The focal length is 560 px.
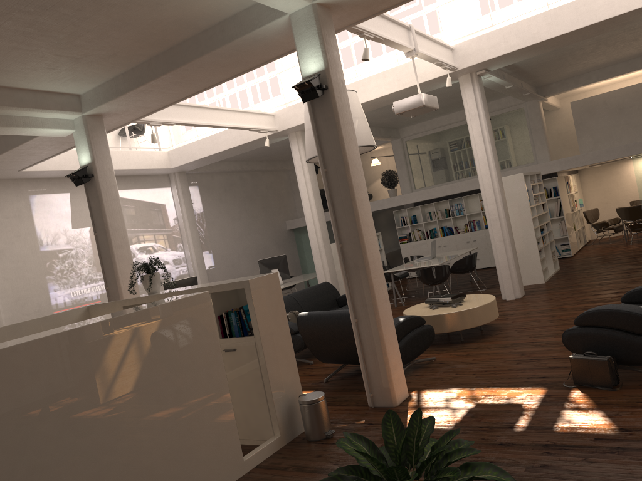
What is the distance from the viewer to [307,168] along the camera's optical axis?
14.7m

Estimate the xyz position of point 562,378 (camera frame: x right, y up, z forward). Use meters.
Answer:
(2.86, -1.64, 6.59)

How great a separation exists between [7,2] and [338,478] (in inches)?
228

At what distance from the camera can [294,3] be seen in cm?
660

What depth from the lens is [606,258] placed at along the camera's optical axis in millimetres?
15296

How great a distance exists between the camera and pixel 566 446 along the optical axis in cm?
487

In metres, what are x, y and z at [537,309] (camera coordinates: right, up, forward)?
(4.15, -1.32, 10.65)

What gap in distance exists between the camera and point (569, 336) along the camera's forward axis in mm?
6489

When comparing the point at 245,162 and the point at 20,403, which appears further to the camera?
the point at 245,162

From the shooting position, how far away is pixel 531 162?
58.3ft

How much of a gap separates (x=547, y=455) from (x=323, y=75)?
473 centimetres

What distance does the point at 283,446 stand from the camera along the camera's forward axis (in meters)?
6.23

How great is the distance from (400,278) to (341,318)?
23.9 feet

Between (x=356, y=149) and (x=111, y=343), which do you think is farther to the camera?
(x=356, y=149)

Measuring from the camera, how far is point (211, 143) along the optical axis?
50.3ft

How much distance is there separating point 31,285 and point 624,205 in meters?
19.1

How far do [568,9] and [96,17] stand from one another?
27.0ft

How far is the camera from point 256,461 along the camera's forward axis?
5.85 meters

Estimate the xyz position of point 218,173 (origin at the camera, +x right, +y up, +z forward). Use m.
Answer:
(-3.56, 2.32, 19.29)

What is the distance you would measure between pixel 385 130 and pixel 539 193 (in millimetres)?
6230

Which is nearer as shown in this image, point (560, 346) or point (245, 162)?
point (560, 346)

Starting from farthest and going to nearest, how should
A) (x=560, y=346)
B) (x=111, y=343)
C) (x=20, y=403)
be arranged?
(x=560, y=346), (x=111, y=343), (x=20, y=403)

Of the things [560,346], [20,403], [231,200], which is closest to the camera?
[20,403]
